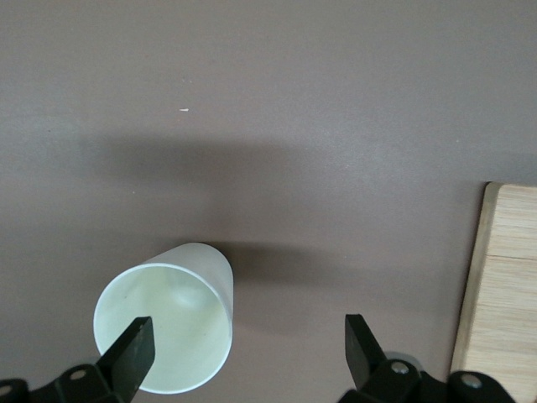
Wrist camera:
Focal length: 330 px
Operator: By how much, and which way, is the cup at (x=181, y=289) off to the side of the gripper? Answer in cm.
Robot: 5.8 cm to the left, approximately.
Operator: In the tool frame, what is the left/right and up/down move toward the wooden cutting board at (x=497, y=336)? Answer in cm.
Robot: It's 17.9 cm to the right and 4.7 cm down in the gripper's frame.
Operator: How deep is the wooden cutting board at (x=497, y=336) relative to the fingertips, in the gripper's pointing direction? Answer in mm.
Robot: Looks like 67 mm.
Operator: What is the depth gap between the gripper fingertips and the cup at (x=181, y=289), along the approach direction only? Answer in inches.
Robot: 3.5 in or so.
